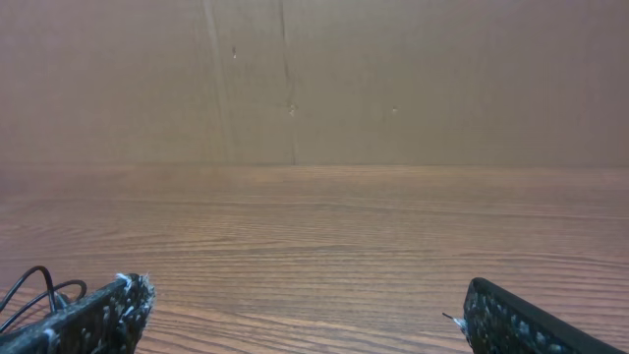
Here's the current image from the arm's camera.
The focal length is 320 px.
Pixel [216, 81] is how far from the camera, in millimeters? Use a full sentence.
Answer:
The image puts pixel [216, 81] at a depth of 619 mm.
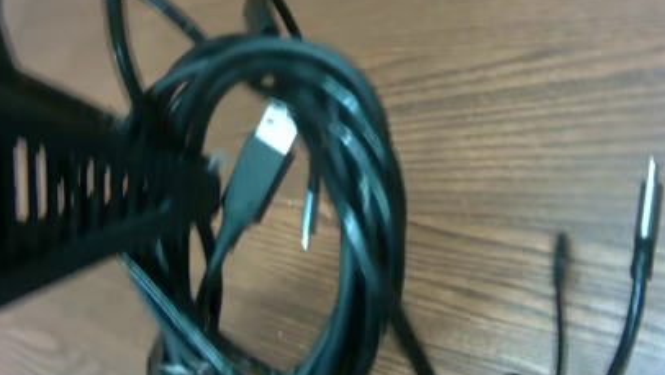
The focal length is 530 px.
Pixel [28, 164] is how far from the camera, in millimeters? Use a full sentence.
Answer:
The image puts pixel [28, 164] at a depth of 131 mm.
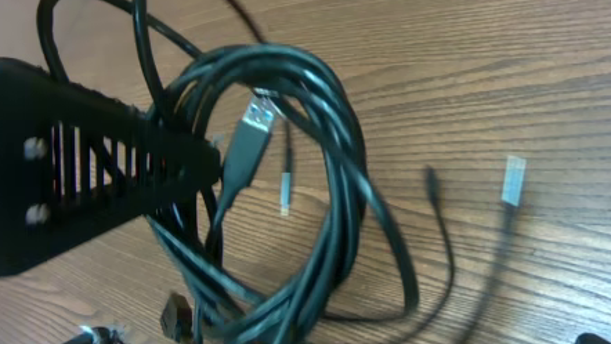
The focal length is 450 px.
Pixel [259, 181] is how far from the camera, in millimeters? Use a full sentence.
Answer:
The image puts pixel [259, 181] at a depth of 424 mm.
